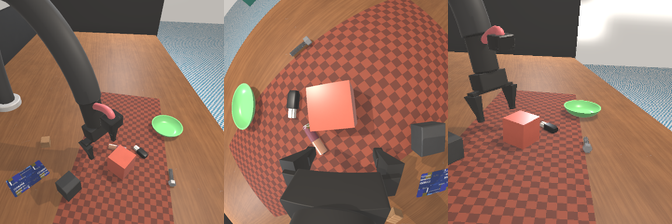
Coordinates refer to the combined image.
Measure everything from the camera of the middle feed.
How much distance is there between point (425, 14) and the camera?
5.43 inches

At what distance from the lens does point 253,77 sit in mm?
225

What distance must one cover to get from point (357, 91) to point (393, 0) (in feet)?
0.721

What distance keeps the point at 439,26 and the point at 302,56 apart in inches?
11.05

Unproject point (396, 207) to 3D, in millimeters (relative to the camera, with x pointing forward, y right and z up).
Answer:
(154, 108, -180)

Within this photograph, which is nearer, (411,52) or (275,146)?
(411,52)

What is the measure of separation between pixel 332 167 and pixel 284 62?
205 mm

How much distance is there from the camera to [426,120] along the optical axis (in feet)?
0.482

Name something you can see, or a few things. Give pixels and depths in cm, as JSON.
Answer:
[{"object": "cube", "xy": [331, 106], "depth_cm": 12.9}, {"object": "bowl", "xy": [243, 106], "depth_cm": 22.7}, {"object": "plug", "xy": [293, 103], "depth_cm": 18.1}, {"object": "block", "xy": [428, 138], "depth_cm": 11.3}, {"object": "card", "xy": [436, 181], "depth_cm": 13.7}, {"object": "battery", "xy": [315, 140], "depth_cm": 17.3}]

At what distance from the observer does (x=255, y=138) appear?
0.221 m

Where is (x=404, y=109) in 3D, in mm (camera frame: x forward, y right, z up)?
(156, 100, 4)

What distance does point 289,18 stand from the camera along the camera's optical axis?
8.15 inches

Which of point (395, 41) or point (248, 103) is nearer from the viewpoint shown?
point (395, 41)

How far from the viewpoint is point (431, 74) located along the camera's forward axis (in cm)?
14.4

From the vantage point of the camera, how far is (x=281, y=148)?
20.3cm

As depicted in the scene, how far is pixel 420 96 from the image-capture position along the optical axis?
15.0 centimetres
